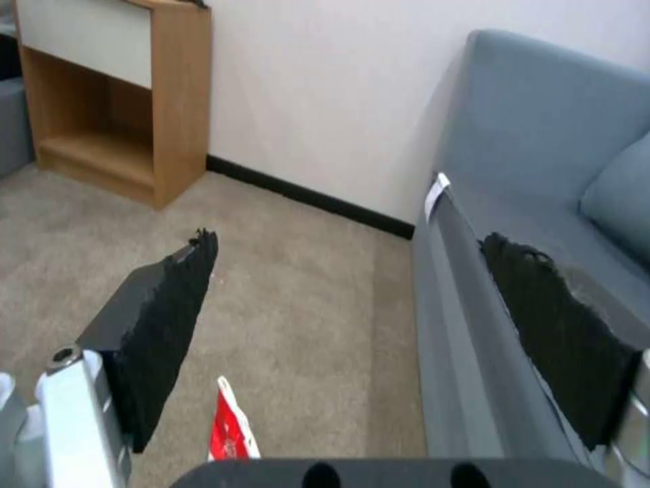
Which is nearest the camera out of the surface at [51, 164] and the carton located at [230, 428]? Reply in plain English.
The carton located at [230, 428], by the look of it.
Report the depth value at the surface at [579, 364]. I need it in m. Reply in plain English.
The camera is 0.084 m from the surface at [579, 364].
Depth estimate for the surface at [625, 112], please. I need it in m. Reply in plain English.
0.862 m from the camera.
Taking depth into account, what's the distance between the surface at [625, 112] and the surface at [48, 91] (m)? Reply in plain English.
It's about 1.630 m.
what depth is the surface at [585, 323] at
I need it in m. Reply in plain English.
Somewhere near 0.083 m.
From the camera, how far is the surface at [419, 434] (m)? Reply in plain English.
Depth: 0.660 m.
